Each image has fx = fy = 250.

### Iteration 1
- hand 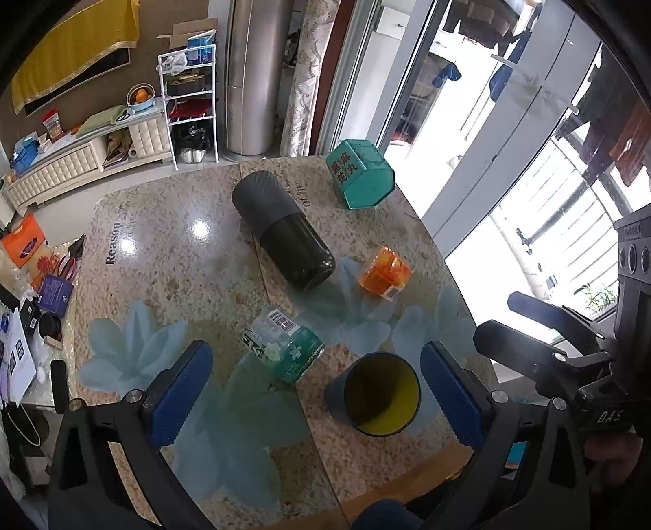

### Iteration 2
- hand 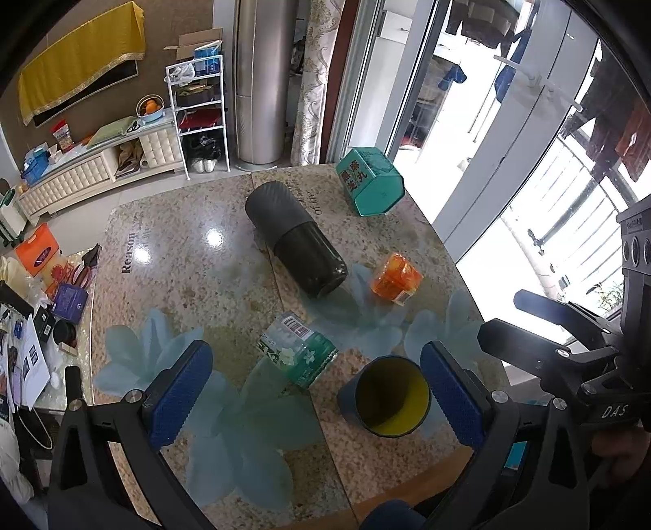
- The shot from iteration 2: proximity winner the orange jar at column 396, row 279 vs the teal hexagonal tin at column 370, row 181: orange jar
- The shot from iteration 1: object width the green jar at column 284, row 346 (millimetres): 74
